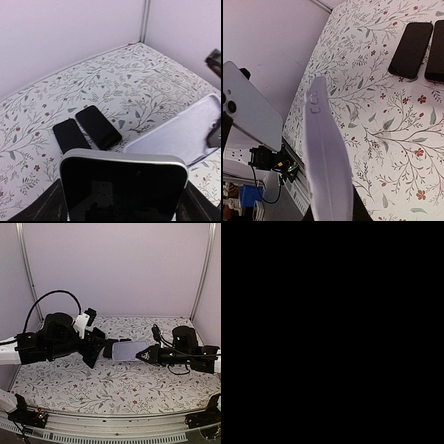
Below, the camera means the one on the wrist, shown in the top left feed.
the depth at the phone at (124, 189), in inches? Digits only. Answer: 3.0
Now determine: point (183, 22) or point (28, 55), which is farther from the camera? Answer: point (183, 22)
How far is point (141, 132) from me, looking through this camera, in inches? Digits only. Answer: 17.0
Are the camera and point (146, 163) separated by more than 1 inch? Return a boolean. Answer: True
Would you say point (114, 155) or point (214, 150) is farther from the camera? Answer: point (214, 150)
